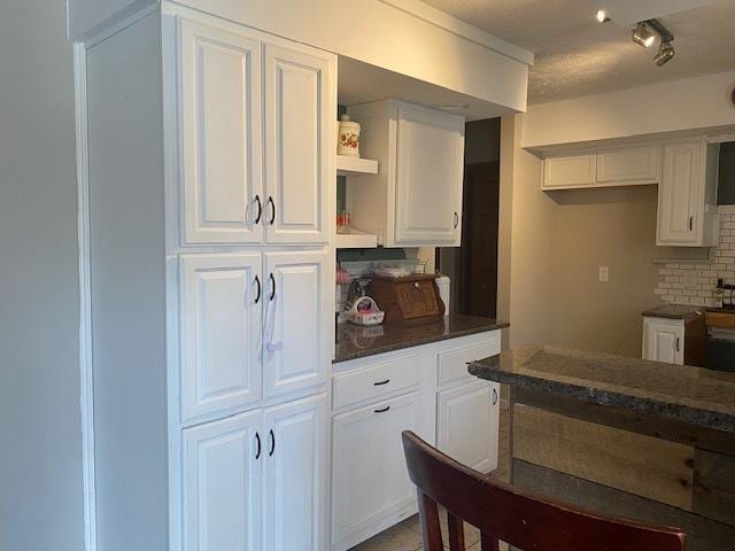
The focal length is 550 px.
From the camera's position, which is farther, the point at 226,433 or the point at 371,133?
the point at 371,133

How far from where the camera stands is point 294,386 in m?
2.06

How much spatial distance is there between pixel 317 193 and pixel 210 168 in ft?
1.53

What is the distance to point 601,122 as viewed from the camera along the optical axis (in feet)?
13.1

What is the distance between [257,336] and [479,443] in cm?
166

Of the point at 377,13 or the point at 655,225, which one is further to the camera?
the point at 655,225

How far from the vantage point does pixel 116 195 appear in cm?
188

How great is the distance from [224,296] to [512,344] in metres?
3.10

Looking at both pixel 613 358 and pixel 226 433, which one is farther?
pixel 226 433

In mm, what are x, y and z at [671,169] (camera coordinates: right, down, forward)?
(2168, -758, 3951)

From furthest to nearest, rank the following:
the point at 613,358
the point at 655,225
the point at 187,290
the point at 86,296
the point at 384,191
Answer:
the point at 655,225, the point at 384,191, the point at 86,296, the point at 187,290, the point at 613,358

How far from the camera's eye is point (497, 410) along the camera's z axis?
3.18 metres

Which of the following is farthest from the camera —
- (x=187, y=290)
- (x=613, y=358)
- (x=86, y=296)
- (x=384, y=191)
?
(x=384, y=191)

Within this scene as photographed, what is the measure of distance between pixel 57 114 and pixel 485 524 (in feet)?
6.48

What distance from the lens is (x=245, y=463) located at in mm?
1920

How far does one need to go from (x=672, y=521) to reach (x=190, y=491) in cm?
136

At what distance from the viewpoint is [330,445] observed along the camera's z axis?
2.23m

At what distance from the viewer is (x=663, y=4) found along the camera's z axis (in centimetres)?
204

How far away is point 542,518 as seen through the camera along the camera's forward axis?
2.19 feet

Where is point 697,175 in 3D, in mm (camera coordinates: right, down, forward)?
(2306, -702, 3867)

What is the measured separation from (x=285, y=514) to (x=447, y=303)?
170 cm

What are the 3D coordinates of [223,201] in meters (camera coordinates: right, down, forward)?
(-0.47, -0.24, 1.80)

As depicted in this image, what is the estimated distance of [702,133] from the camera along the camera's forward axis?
3768 mm
